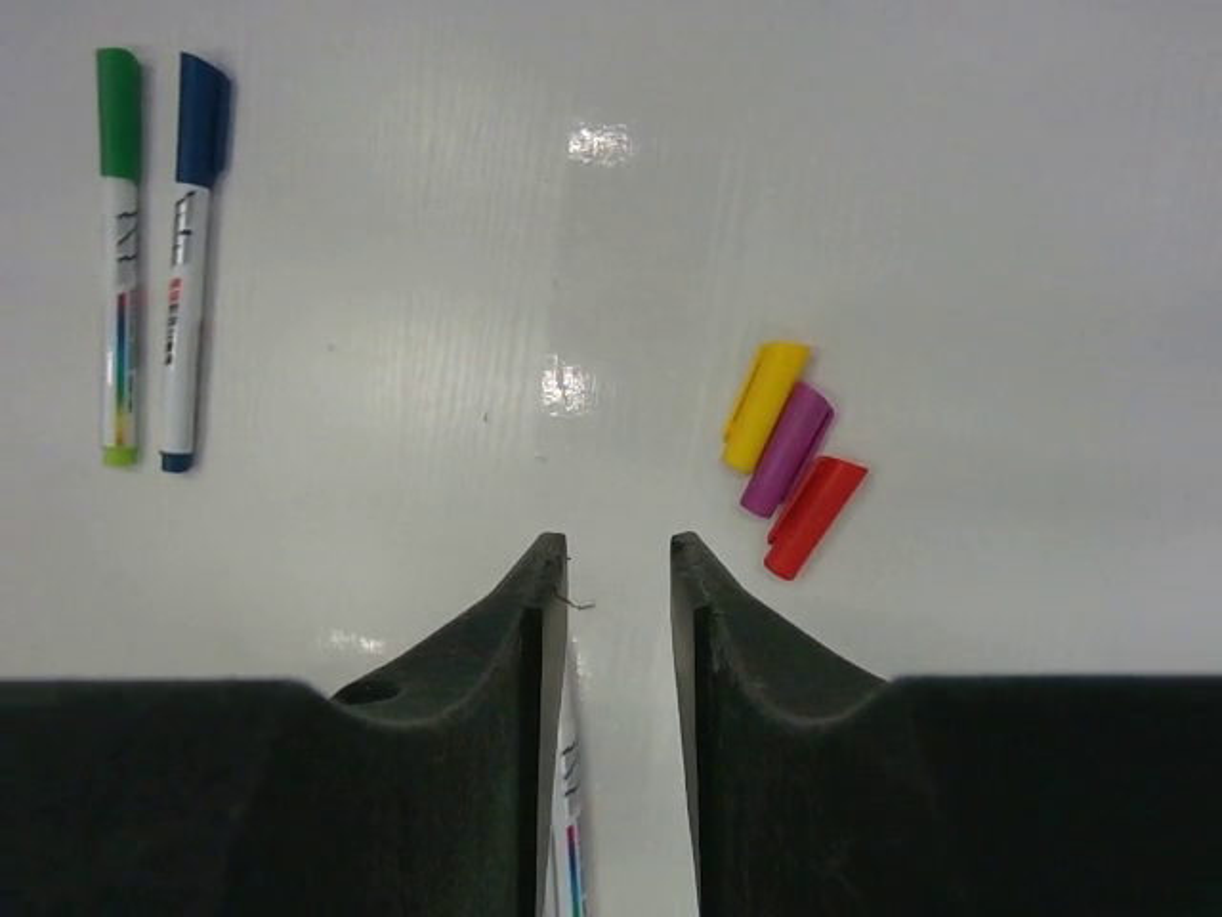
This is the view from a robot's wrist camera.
Taking max over x of the image's centre point and the purple stubby cap located at <808, 415>, which would be picked, the centre or the object?
The object.
Would a gripper starting at the right edge of the image have more or less risk of hitting the purple stubby cap located at <808, 415> than one at the left edge?
More.
